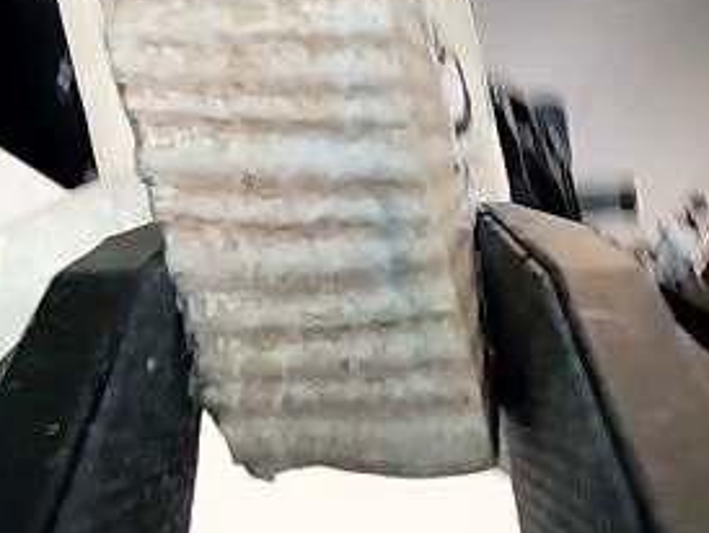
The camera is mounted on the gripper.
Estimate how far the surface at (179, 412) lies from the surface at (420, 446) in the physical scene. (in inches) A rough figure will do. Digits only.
1
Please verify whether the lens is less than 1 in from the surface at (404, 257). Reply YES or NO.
NO.
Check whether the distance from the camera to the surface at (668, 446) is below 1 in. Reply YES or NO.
NO.
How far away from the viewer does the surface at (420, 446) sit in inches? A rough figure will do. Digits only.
3
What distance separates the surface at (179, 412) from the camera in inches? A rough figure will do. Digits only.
3
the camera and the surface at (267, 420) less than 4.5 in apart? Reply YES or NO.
YES.
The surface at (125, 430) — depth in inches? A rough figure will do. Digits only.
3
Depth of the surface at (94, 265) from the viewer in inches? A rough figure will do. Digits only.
3
